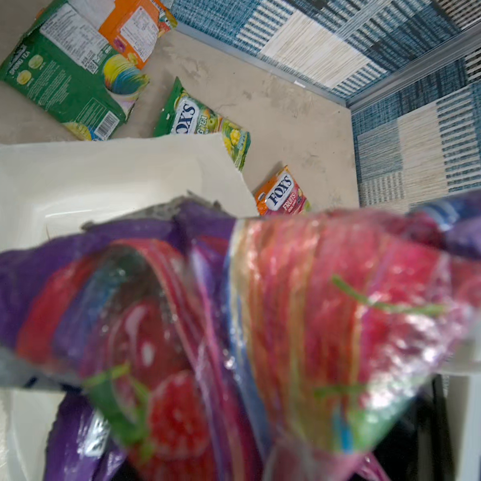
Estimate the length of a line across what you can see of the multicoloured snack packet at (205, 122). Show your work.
Actual size ~ 16.5 cm
Endpoints: (165, 106), (250, 140)
Apparent size = sqrt((250 - 165)**2 + (140 - 106)**2) = 92 px
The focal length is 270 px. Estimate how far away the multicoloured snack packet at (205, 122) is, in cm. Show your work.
Depth = focal length * actual size / apparent size = 270 * 16.5 / 92 = 48.4 cm
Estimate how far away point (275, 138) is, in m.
0.590
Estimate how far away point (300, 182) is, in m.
0.618
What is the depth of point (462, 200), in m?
0.070
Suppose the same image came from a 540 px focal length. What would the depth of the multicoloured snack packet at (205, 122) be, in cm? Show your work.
Depth = focal length * actual size / apparent size = 540 * 16.5 / 92 = 96.8 cm
